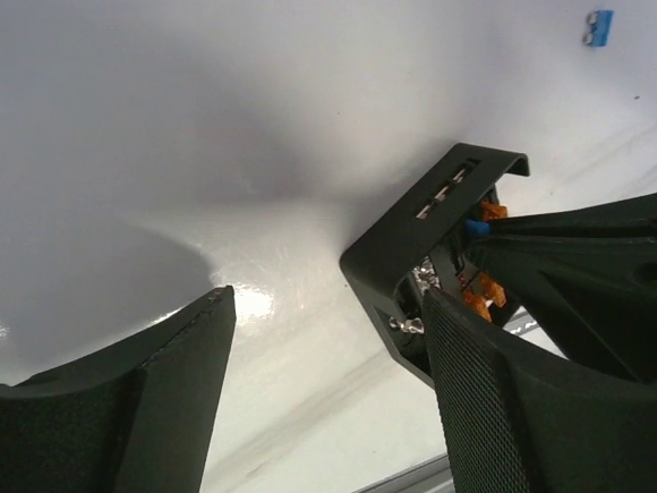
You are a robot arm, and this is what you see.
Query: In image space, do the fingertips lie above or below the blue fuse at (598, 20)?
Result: below
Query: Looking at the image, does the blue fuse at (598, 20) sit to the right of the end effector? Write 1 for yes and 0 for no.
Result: 1
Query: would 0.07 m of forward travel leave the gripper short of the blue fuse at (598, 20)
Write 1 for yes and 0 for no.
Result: 1
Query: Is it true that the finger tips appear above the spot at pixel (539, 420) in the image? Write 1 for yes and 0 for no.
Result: 1
